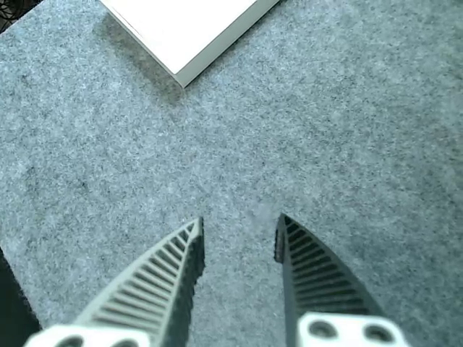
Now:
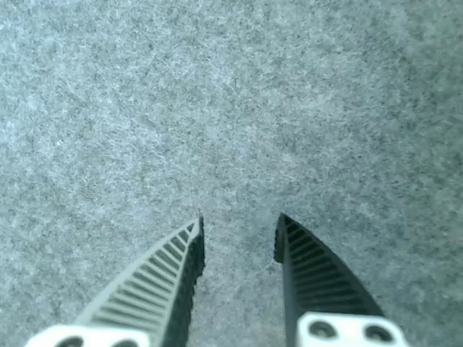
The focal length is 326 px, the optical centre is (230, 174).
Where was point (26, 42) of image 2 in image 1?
[176, 146]
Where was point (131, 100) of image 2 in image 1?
[243, 198]
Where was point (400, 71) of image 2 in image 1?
[449, 211]
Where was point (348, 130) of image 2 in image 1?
[406, 248]
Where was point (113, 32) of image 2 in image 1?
[239, 150]
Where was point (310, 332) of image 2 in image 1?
on the gripper
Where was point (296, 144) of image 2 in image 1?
[364, 251]
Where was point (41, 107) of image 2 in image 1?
[177, 192]
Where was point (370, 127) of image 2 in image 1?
[424, 249]
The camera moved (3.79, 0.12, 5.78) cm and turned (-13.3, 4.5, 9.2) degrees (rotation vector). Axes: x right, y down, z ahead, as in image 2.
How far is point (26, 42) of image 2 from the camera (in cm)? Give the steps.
In image 1: (176, 146)
Lens distortion: small
With the camera's turn undone = (176, 146) rotated by (13.3, -4.5, -9.2) degrees = (136, 78)
Disparity in x = 136 - 26 = 110 px
Pixels from centre = 136 - 230 = -94 px
Depth = (focal length * move right - pixels from centre * move ahead) / disparity = (326 * 3.79 - (-94) * 5.78) / 110 = (1235.54 - (-543.32)) / 110 = 1778.86 / 110 = 16.2 cm
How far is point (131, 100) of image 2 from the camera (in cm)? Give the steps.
In image 1: (243, 198)
Lens distortion: small
With the camera's turn undone = (243, 198) rotated by (13.3, -4.5, -9.2) degrees = (215, 122)
Disparity in x = 215 - 131 = 84 px
Pixels from centre = 215 - 230 = -15 px
Depth = (focal length * move right - pixels from centre * move ahead) / disparity = (326 * 3.79 - (-15) * 5.78) / 84 = (1235.54 - (-86.7)) / 84 = 1322.24 / 84 = 15.7 cm
